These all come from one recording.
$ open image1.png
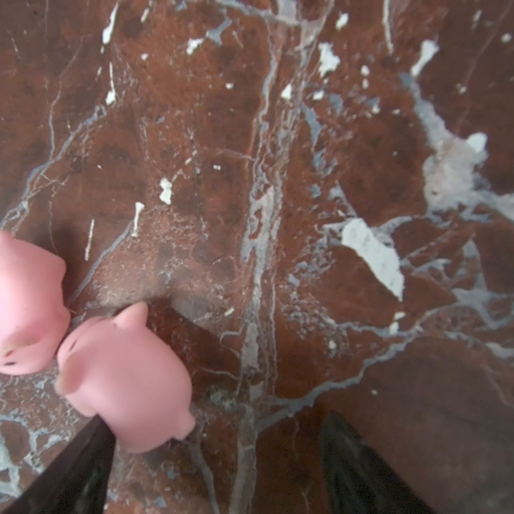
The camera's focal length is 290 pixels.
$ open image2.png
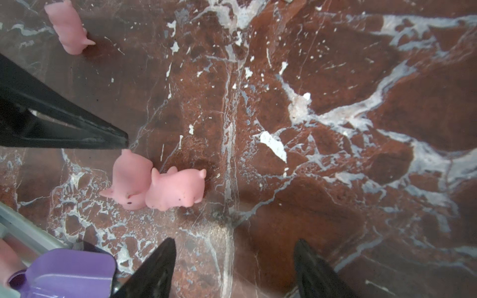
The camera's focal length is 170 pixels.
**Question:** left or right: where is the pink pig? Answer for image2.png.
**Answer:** left

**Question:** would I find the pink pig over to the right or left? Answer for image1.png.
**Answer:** left

